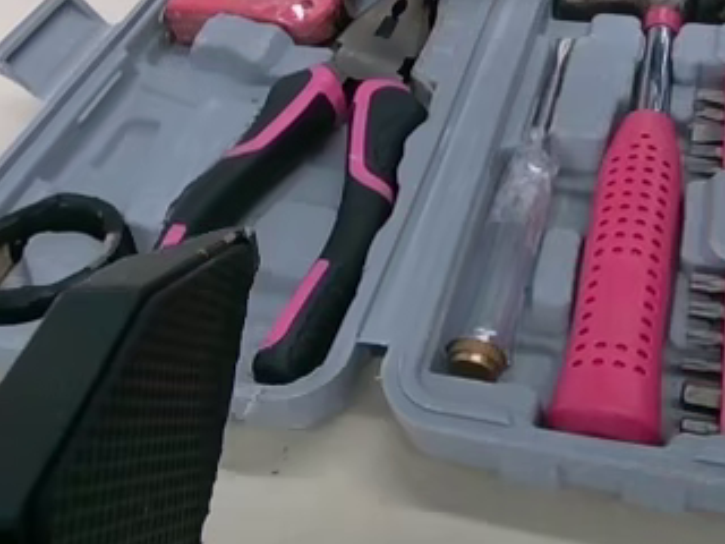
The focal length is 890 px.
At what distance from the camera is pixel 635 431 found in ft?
0.589

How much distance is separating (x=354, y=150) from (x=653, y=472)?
12.0 centimetres

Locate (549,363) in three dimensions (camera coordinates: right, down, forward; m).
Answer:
(0.042, 0.021, 0.201)

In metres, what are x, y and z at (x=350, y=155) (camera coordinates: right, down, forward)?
(-0.003, -0.032, 0.246)

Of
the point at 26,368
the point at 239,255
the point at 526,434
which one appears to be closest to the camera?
the point at 26,368

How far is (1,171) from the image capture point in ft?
0.853

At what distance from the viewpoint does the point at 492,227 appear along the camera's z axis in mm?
225

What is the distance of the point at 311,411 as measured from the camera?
203 millimetres

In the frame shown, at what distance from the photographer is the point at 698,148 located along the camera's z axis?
0.764ft

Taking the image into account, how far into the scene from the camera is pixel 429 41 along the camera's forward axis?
0.280 m

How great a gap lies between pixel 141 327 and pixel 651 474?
125mm

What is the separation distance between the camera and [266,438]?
21.7 centimetres

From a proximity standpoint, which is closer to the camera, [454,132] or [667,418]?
[667,418]

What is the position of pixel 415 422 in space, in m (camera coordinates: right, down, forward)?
(0.011, 0.031, 0.187)

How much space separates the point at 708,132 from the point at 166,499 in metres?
0.200

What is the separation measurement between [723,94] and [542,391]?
0.364 ft

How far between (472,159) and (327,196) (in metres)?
0.042

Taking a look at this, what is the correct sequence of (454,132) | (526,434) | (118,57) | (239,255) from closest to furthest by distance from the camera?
1. (239,255)
2. (526,434)
3. (454,132)
4. (118,57)

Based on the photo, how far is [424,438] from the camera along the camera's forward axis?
0.189 metres

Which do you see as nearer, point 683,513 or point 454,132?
point 683,513

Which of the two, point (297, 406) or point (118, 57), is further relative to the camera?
point (118, 57)

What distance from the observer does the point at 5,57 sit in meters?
0.272

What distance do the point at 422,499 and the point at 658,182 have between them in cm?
9.7
